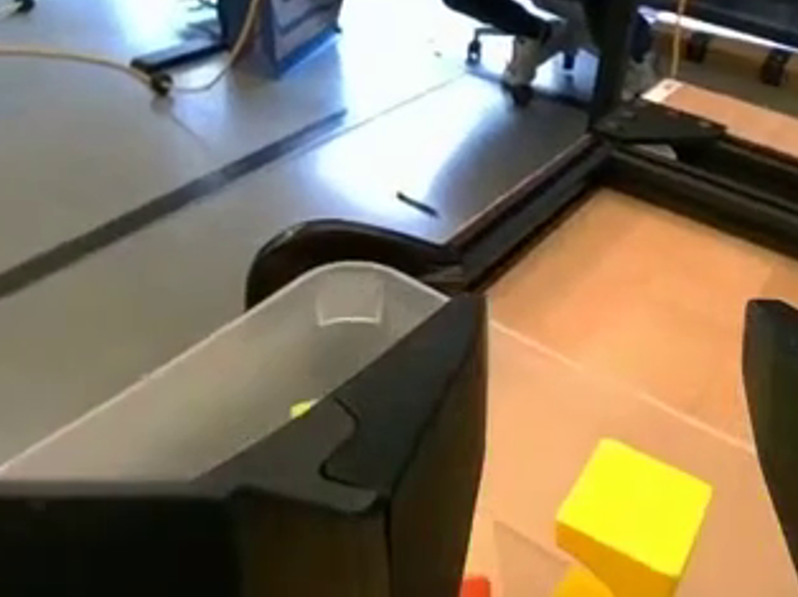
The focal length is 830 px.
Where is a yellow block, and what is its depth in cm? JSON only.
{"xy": [634, 504], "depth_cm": 19.1}
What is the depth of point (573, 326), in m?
0.343
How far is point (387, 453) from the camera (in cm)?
6.5
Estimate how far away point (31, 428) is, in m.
1.354
